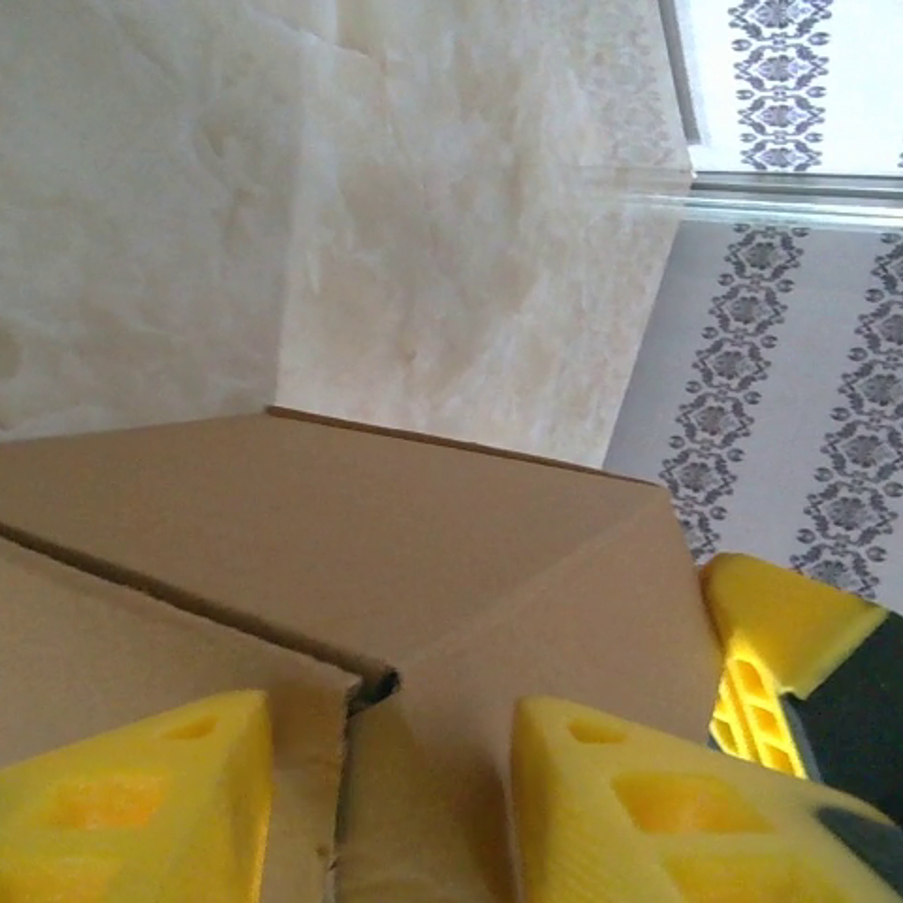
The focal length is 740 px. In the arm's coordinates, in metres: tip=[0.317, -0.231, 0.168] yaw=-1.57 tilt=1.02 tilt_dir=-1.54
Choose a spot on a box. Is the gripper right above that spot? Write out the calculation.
Box: at (47, 591)
Where the gripper would land: (153, 616)
Offset right in the picture ≈ -0.004 m
Offset up in the picture ≈ -0.001 m
Picture right, in the arm's axes = (cos(yaw), sin(yaw)) = (cos(-1.57), sin(-1.57)) = (0.001, -1.000)
Picture up, in the arm's axes = (-sin(yaw), cos(yaw)) = (1.000, 0.001)
Move = offset right · picture right + offset up · picture up = -0.004 · (0.001, -1.000) + (-0.001) · (1.000, 0.001) = (-0.001, 0.004) m
Target = tip + move = (0.317, -0.231) + (-0.001, 0.004) = (0.316, -0.227) m
Length of the move = √((-0.001)² + 0.004²) = 0.004 m
Lined up (within 0.02 m)? 0.004 < 0.02, so yes
